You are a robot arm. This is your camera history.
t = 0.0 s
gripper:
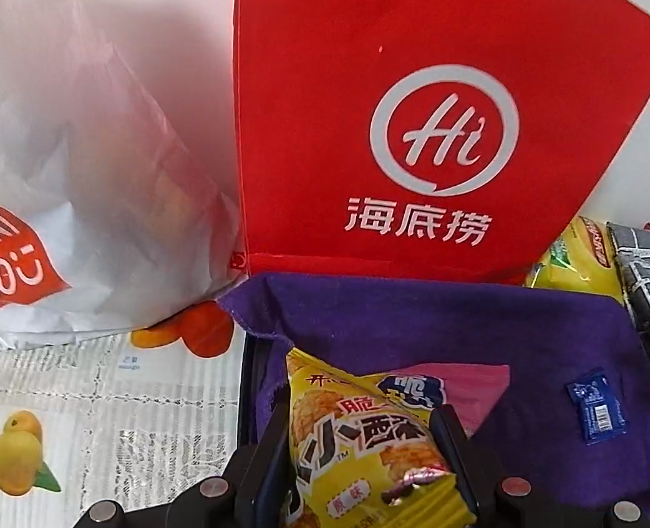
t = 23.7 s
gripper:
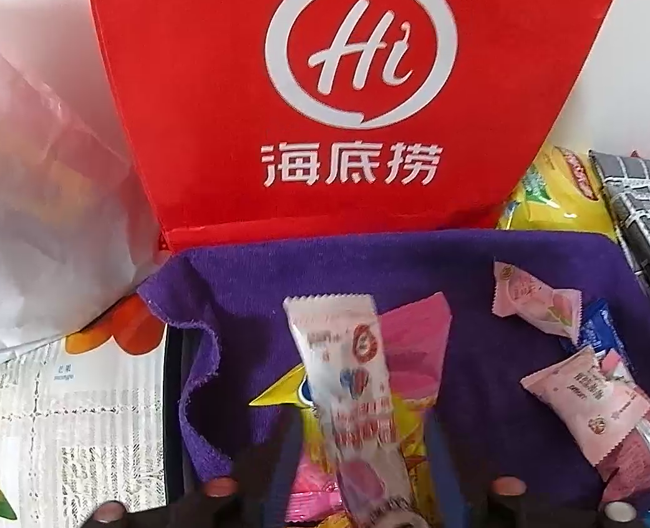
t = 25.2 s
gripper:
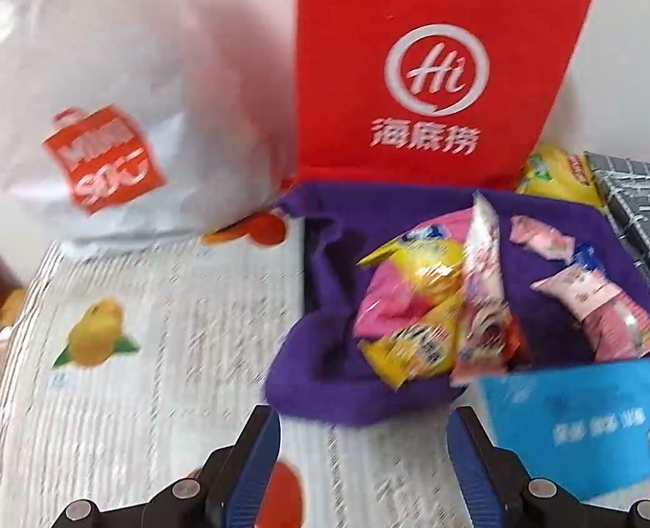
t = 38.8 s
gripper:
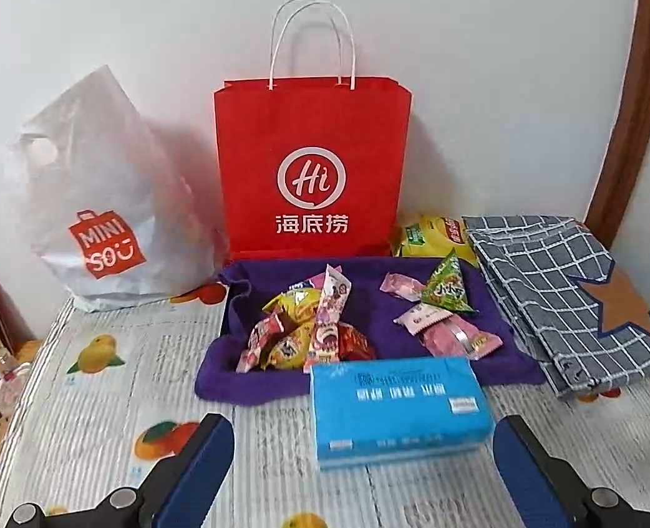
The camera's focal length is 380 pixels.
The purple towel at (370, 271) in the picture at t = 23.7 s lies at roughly 24.0 centimeters from the camera.
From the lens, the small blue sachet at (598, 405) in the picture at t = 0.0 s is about 22.5 centimeters away.
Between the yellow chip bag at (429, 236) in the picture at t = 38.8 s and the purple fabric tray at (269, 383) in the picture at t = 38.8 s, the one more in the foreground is the purple fabric tray.
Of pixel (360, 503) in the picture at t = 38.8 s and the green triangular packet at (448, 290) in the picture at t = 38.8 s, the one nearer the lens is pixel (360, 503) in the picture at t = 38.8 s.
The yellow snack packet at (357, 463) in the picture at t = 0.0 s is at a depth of 7.3 centimeters.
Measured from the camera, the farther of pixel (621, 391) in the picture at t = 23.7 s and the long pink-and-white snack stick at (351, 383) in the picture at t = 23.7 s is pixel (621, 391) in the picture at t = 23.7 s.
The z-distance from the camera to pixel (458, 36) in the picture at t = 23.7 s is 14.0 centimeters.
